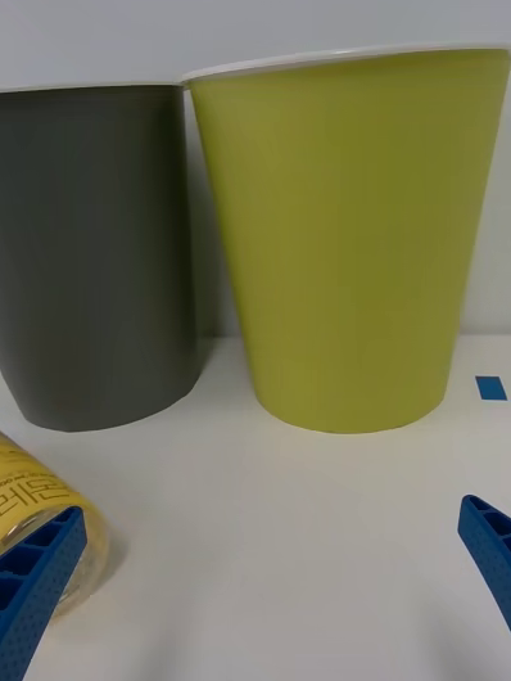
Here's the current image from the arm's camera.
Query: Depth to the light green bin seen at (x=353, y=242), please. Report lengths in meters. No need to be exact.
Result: 0.29 m
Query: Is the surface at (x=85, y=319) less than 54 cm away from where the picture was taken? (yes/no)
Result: Yes
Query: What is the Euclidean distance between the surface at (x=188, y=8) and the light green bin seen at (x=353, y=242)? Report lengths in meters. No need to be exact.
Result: 0.27 m
